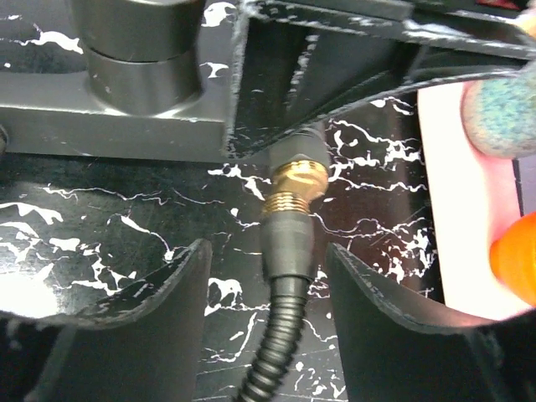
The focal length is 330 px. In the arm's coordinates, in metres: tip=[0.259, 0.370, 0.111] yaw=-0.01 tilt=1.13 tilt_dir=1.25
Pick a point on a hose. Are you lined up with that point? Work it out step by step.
Hose: pixel (289, 243)
Where the gripper would land if it went straight down: (267, 247)
Gap right in the picture ≈ -0.004 m
Gap up in the picture ≈ 0.000 m
Picture right, in the arm's axes = (cos(yaw), sin(yaw)) = (cos(-0.01), sin(-0.01)) = (1.000, -0.010)
Picture up, in the arm's axes = (-sin(yaw), cos(yaw)) = (0.010, 1.000)
Move = gap right * picture right + gap up * picture up = -0.004 * (1.000, -0.010) + 0.000 * (0.010, 1.000) = (-0.004, 0.000) m
Target = tip + move = (0.259, 0.370) + (-0.004, 0.000) = (0.255, 0.370) m
Distance to move = sqrt((-0.004)^2 + 0.000^2) = 0.004 m
Lined up (within 0.02 m)? 0.004 < 0.02, so yes
